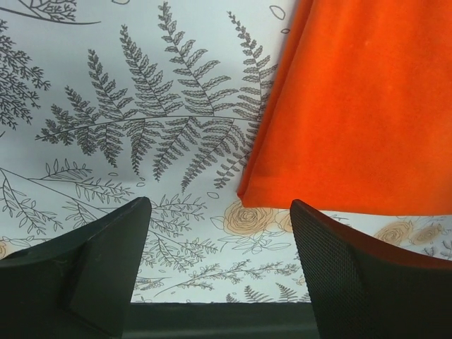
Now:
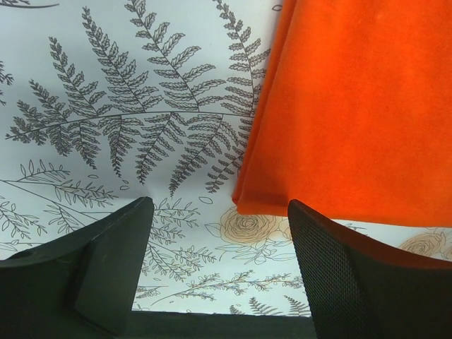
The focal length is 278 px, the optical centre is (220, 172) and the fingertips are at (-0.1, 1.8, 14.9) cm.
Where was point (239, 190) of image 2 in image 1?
[244, 186]
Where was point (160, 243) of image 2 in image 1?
[168, 236]
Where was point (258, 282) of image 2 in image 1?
[254, 271]
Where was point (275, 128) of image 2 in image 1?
[278, 131]
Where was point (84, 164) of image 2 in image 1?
[106, 162]
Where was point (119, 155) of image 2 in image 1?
[139, 155]
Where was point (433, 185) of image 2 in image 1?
[405, 179]
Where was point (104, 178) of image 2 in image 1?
[123, 175]
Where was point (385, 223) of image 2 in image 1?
[366, 213]
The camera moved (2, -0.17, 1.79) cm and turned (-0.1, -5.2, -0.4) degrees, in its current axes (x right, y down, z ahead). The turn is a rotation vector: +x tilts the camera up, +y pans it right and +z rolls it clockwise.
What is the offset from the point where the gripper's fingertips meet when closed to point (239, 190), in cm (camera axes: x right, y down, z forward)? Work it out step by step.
Same point in image 1: (244, 186)
Lens distortion: small
With the camera's turn undone = (244, 186) rotated by (0.1, 5.2, 0.4) degrees = (270, 186)
Shift in x = 270 - 239 = 31 px
Pixels from centre = 270 - 220 = 50 px
Depth = (focal length * move right - pixels from centre * move ahead) / shift = (278 * 2 - 50 * 1.79) / 31 = (556 - 89.5) / 31 = 466.5 / 31 = 15.0 cm
Right of the camera = (x - centre x) * depth / focal length = (239 - 220) * 15.0 / 278 = 1.0 cm
Down from the camera = (y - centre y) * depth / focal length = (190 - 172) * 15.0 / 278 = 1.0 cm
From the fingertips = (right, down, depth) - fingertips = (1.0, 1.0, 15.0) - (-0.1, 1.8, 14.9) = (1.1, -0.8, 0.1) cm
Would the fingertips close on that exact spot? maybe
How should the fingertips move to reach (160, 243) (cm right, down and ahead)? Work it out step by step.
Same point in image 1: (168, 236)
Lens distortion: small
With the camera's turn undone = (168, 236) rotated by (0.1, 5.2, 0.4) degrees = (193, 234)
Shift in x = 193 - 160 = 33 px
Pixels from centre = 193 - 220 = -27 px
Depth = (focal length * move right - pixels from centre * move ahead) / shift = (278 * 2 - (-27) * 1.79) / 33 = (556 - (-48.33)) / 33 = 604.33 / 33 = 18.3 cm
Right of the camera = (x - centre x) * depth / focal length = (160 - 220) * 18.3 / 278 = -3.9 cm
Down from the camera = (y - centre y) * depth / focal length = (243 - 172) * 18.3 / 278 = 4.7 cm
From the fingertips = (right, down, depth) - fingertips = (-3.9, 4.7, 18.3) - (-0.1, 1.8, 14.9) = (-3.8, 2.9, 3.4) cm
Would the fingertips close on that exact spot? no
